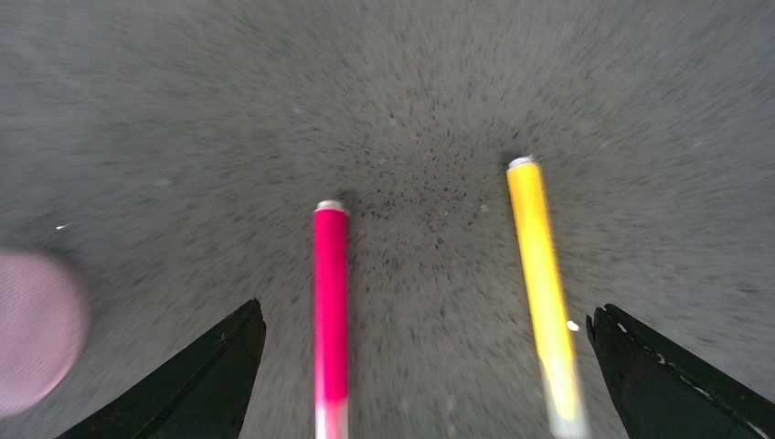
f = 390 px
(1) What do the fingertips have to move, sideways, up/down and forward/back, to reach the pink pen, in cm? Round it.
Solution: Left: 4 cm; down: 6 cm; forward: 7 cm.
